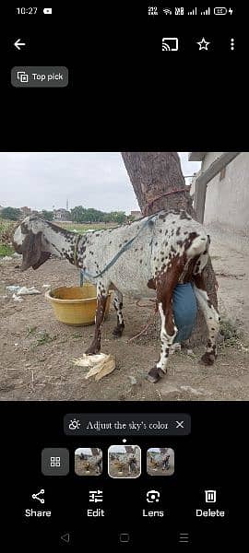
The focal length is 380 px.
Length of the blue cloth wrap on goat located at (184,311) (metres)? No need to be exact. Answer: 0.3 metres.
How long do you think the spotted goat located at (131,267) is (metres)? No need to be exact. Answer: 1.2 metres.
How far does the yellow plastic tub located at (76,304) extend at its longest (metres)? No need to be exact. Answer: 0.5 metres.
